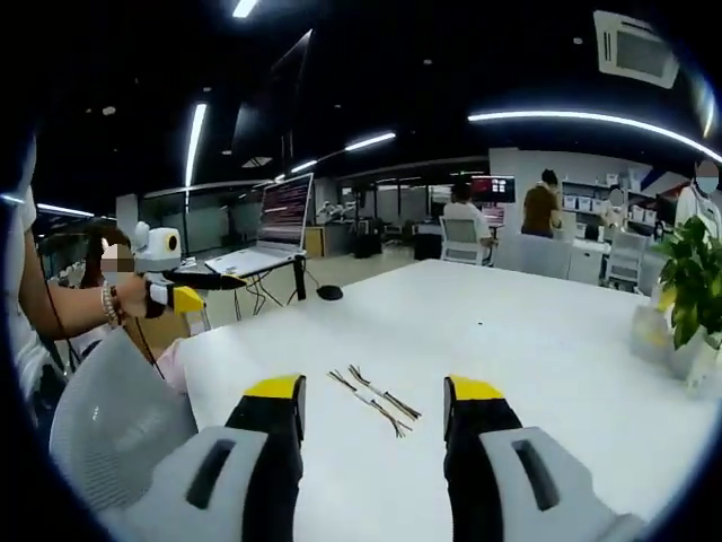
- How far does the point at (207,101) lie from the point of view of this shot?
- Around 186 cm.
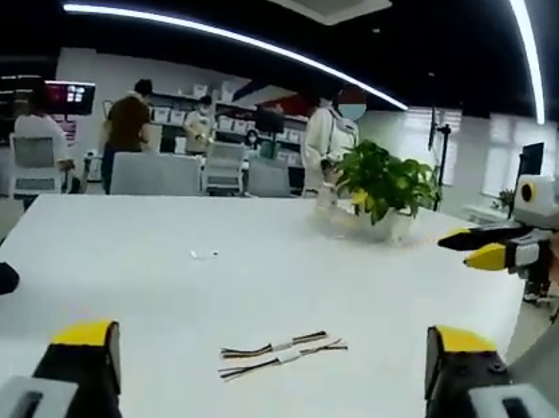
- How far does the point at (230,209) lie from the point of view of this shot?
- Around 110 cm.
